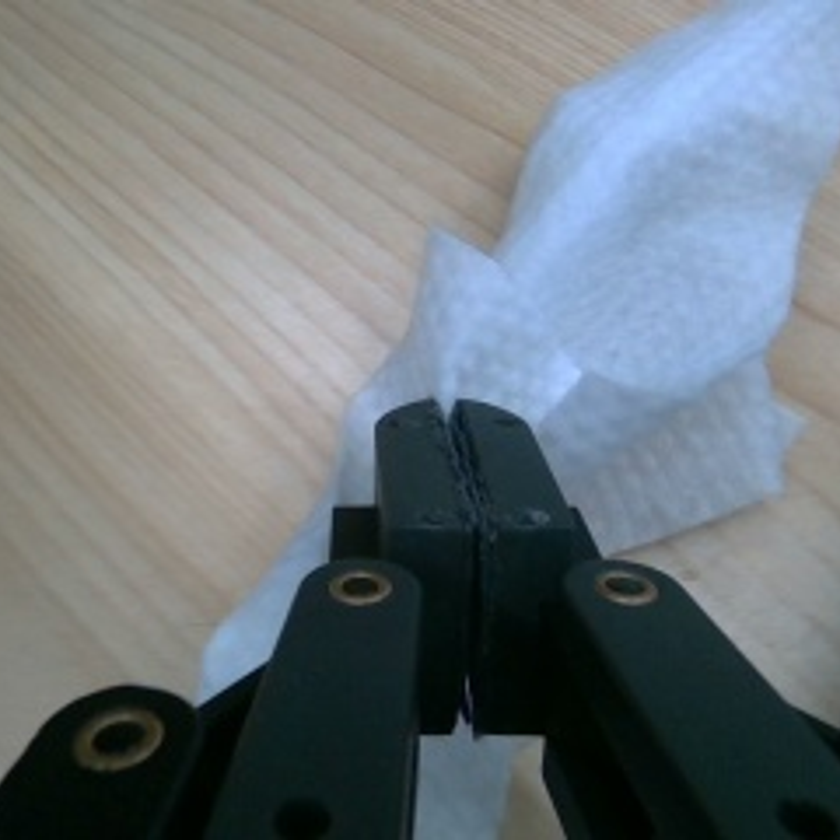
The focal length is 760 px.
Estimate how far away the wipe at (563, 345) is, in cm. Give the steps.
Actual size ≈ 5.7 cm
Edges: (425, 270), (779, 462)
Size in the image = sqrt((779 - 425)^2 + (462 - 270)^2) = 403 px
Distance from the camera = focal length * actual size / size in the image = 760 * 5.7 / 403 = 10.7 cm
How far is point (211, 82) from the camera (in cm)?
15.4
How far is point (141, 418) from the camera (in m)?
0.13
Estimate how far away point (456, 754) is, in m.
0.09
